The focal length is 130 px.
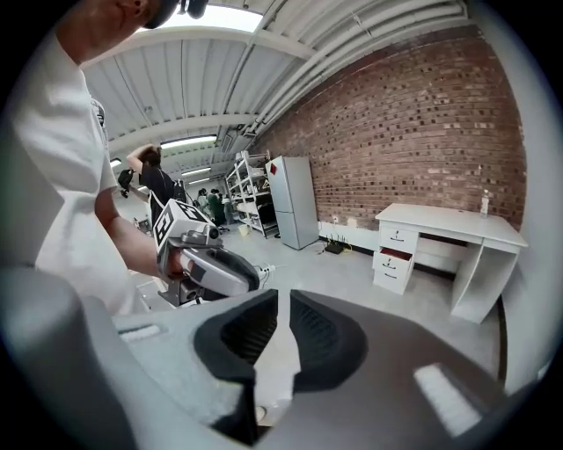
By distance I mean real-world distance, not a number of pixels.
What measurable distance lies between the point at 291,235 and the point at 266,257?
1.891ft

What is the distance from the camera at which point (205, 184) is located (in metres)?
5.063

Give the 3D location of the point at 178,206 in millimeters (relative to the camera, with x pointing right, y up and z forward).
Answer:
(-169, 27, 184)

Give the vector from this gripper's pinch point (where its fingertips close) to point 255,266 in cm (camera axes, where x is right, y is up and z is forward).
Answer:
(-39.8, -63.5, 187.9)

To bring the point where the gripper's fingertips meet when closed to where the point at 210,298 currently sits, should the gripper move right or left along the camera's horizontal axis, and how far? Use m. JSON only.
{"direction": "left", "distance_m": 0.103}

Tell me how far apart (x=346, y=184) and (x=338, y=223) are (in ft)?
2.147

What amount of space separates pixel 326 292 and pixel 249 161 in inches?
118.47

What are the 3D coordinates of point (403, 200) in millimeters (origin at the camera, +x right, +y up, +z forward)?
(1329, 239, 1138)

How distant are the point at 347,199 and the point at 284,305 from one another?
1.601 m

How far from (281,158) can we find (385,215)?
1504mm

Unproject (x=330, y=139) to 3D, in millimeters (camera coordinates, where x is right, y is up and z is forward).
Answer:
(702, 1202, 1664)

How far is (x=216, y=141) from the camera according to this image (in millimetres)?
3545

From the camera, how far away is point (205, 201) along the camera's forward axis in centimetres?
381.7

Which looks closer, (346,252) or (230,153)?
(346,252)

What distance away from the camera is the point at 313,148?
197.9 cm

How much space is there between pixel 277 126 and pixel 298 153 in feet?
3.027

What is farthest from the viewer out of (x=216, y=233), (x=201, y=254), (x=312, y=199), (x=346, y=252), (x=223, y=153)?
(x=223, y=153)

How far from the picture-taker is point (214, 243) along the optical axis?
20.9cm

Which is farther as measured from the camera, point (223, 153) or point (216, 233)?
point (223, 153)

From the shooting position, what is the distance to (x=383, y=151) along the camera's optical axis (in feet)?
3.788

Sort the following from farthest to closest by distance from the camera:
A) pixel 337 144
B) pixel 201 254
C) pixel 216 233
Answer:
pixel 337 144 > pixel 216 233 > pixel 201 254

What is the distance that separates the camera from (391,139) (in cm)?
102.0

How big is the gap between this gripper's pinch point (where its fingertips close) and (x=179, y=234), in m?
0.154

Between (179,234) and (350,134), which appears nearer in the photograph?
(179,234)

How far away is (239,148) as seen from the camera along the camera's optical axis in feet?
12.767

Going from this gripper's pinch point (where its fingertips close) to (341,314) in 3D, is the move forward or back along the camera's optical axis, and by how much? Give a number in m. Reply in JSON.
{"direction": "back", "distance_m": 0.041}

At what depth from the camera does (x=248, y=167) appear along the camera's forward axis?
2.816 meters
